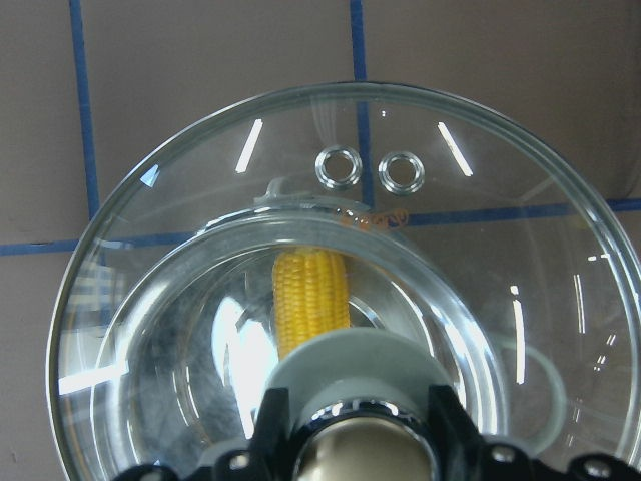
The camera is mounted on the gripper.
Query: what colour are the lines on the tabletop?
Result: The lines are blue.
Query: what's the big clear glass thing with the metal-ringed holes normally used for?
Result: covering a pot or pan
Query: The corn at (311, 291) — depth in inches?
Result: 11.5 in
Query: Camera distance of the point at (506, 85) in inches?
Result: 14.8 in
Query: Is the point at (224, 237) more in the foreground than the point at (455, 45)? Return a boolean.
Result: true
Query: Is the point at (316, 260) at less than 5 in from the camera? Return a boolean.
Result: false
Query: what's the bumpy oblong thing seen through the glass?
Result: It's a piece of corn on the cob.
